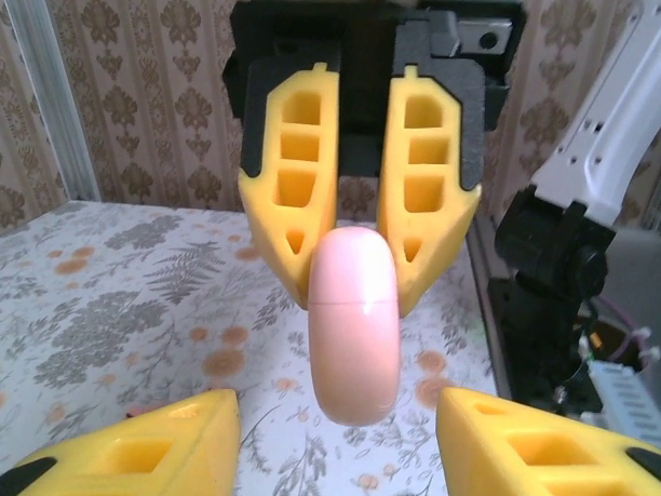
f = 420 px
Which is closer to the camera if you compare pixel (21, 471) and pixel (214, 165)? Return JSON.
Answer:
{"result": "pixel (21, 471)"}
Which is closer to the camera if you compare pixel (223, 191) and pixel (500, 28)? Return JSON.
Answer:
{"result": "pixel (500, 28)"}
Which is closer to the camera if you compare pixel (268, 237) and pixel (538, 388)? Return JSON.
Answer:
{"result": "pixel (268, 237)"}
Find the distance between pixel (392, 267) and the camera. Measure in meters. Round it. Return JSON.
Answer:
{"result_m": 0.10}
Measure the straight-line distance from pixel (21, 471) to pixel (268, 237). Measure in meters. Round it. Return JSON.
Answer:
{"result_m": 0.07}
Give me the direct distance from pixel (392, 267) to pixel (500, 28). Measure in meters. Round it. Return JSON.
Answer:
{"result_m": 0.09}
Pixel (223, 191) to pixel (214, 165), how far, in meters? Round it. Return JSON.
Answer:
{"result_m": 0.05}
